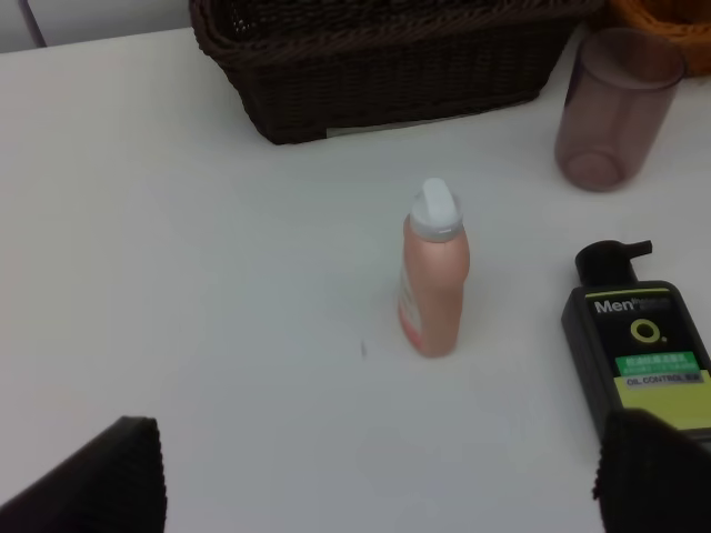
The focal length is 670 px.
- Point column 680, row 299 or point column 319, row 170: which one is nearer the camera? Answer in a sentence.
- It looks like point column 680, row 299 is nearer.
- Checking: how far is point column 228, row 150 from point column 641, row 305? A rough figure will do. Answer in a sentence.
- I'd say 32 cm.
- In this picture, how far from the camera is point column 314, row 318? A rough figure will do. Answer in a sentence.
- Its depth is about 44 cm.
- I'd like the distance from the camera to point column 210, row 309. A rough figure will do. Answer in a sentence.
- It's roughly 44 cm from the lens.
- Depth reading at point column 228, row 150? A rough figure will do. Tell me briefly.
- Close to 53 cm.
